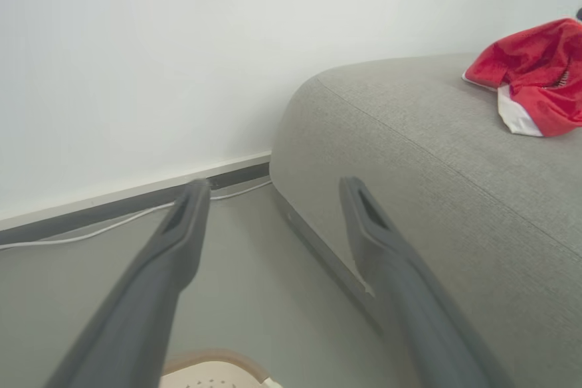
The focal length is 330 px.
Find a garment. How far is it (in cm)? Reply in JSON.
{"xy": [547, 75], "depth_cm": 40.3}
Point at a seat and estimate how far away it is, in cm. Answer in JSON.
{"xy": [453, 175], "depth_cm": 36.9}
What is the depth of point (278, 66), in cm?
68.1
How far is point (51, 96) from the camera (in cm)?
47.7
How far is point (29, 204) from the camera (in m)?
0.558
